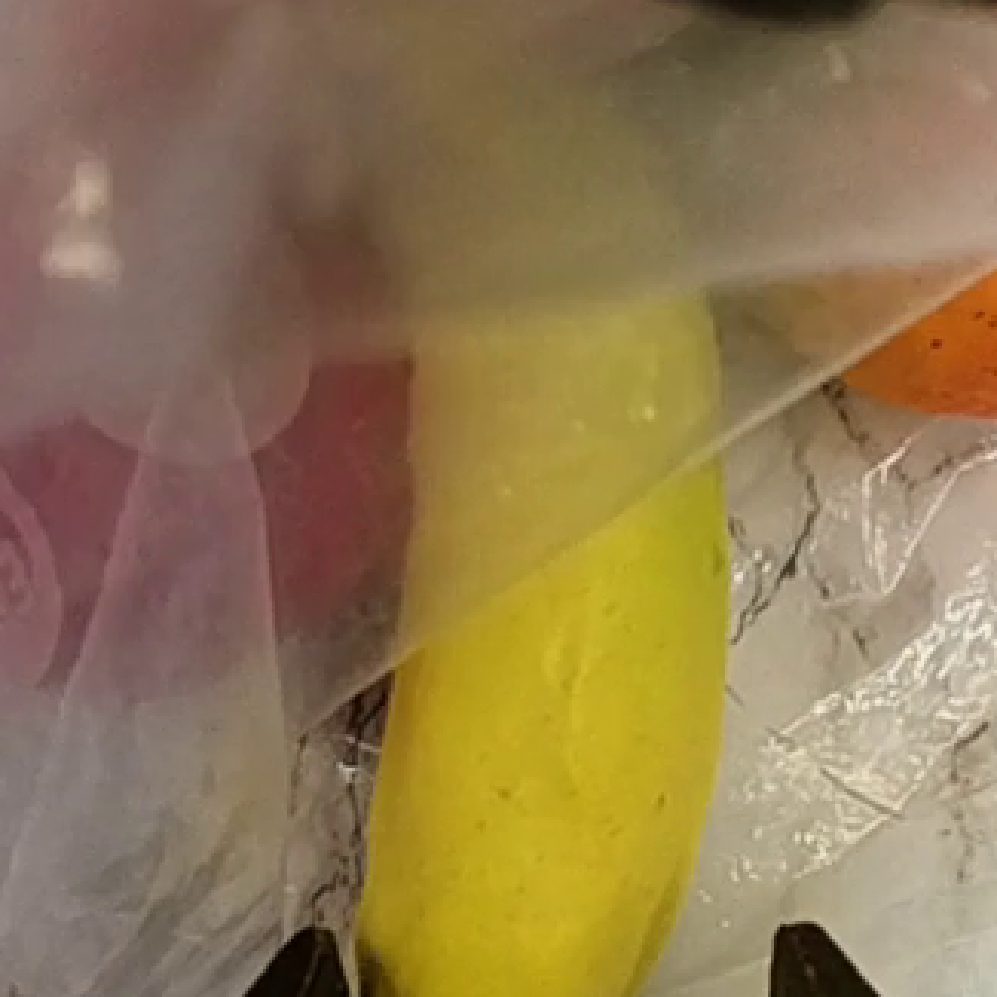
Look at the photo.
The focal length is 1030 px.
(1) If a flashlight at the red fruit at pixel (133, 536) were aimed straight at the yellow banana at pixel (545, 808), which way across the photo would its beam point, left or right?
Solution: right
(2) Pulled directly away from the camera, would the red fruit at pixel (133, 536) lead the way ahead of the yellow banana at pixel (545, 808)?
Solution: yes
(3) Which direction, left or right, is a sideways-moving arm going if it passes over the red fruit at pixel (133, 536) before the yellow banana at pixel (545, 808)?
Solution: right
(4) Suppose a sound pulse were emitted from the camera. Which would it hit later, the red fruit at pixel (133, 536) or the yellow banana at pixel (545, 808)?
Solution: the red fruit
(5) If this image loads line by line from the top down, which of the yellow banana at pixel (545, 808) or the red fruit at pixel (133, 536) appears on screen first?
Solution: the red fruit
